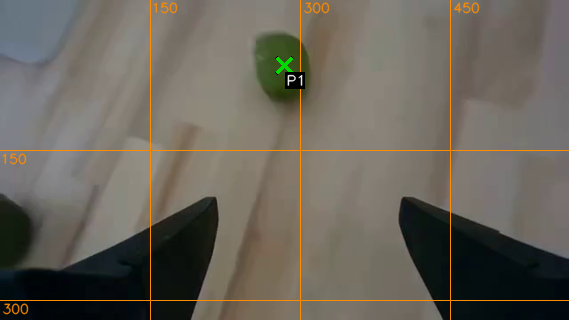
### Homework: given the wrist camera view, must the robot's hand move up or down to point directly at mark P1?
up

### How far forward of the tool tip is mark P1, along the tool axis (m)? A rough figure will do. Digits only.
0.13

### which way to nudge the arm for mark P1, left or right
left

